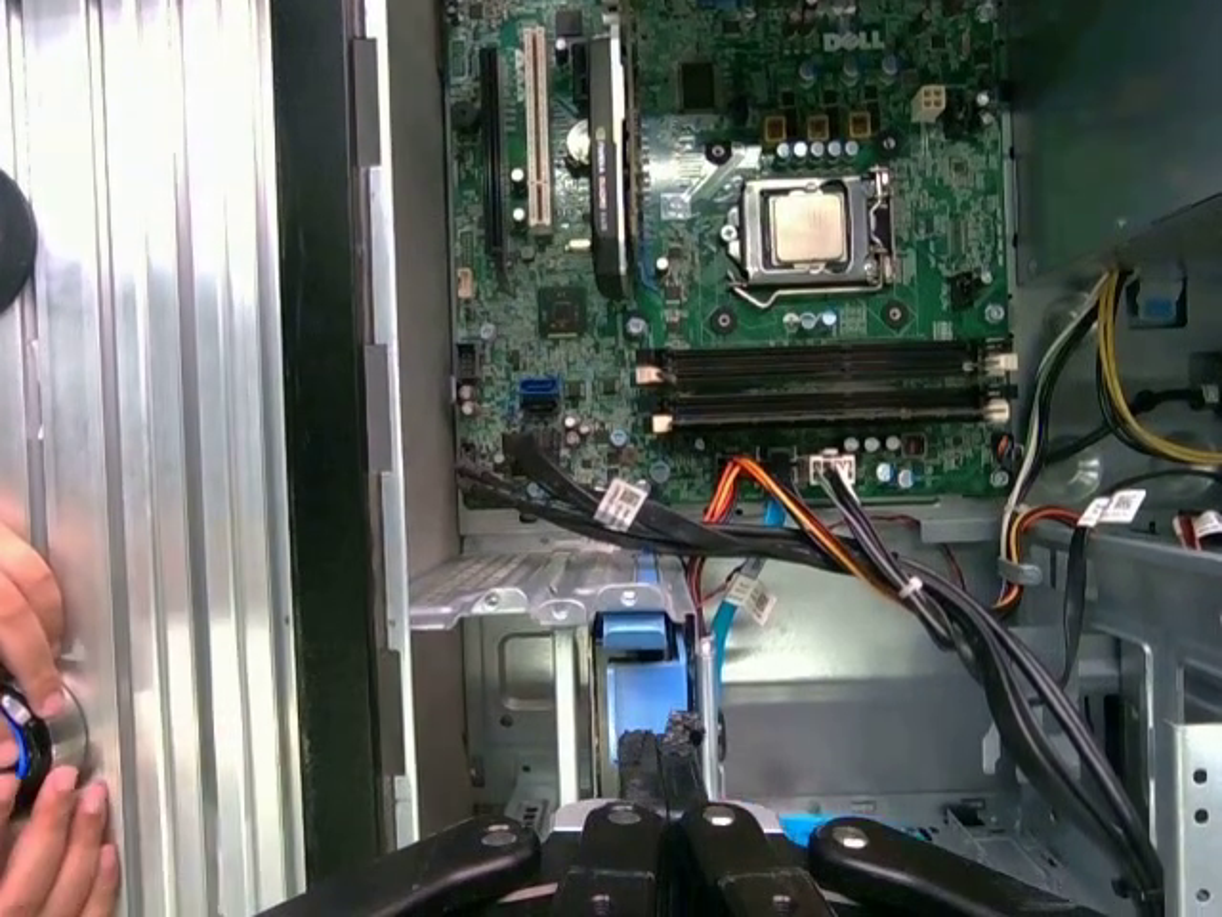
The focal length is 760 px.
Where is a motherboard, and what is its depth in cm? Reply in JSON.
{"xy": [728, 209], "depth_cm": 33.1}
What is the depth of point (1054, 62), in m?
0.301
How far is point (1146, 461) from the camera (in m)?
0.330
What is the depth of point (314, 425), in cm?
18.1
